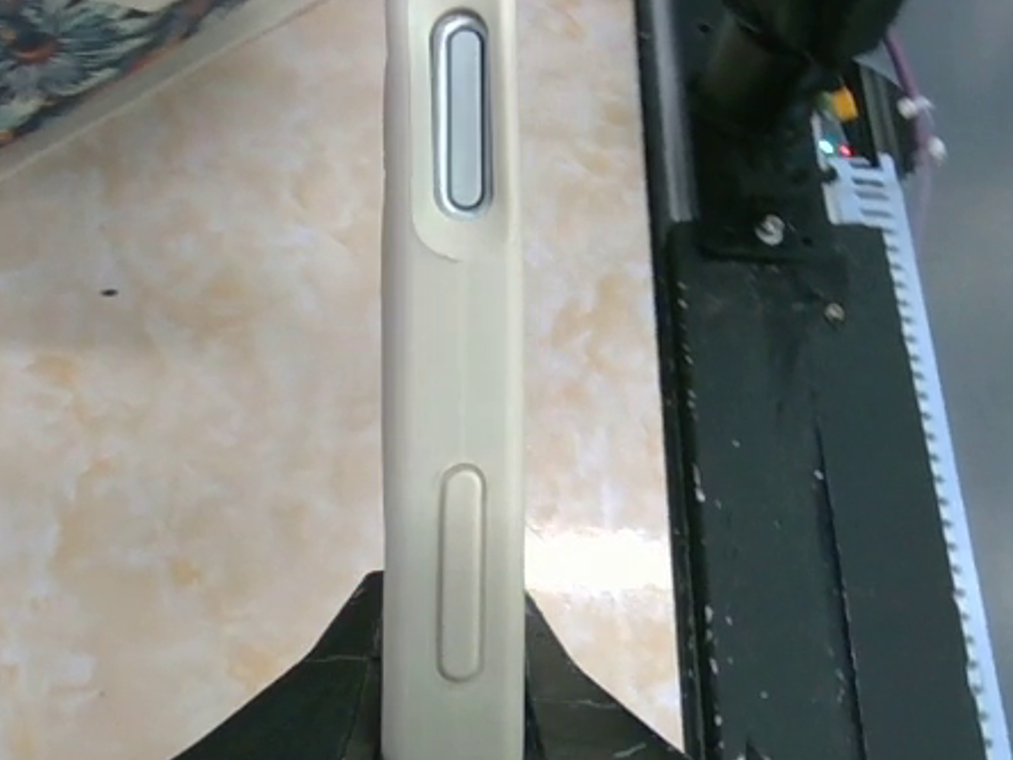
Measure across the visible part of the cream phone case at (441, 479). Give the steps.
Real size ≈ 1.2 cm
Edges: (386, 479), (521, 479)
Size in pixels = 521 − 386 = 135 px
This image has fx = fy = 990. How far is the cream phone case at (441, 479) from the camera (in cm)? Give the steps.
Depth = focal length × real size / size in pixels = 990 × 1.2 / 135 = 8.8 cm
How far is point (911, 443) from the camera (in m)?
0.466
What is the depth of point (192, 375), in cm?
44.3
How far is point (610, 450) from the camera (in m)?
0.454
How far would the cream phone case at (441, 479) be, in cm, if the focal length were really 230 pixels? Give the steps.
Depth = focal length × real size / size in pixels = 230 × 1.2 / 135 = 2.0 cm
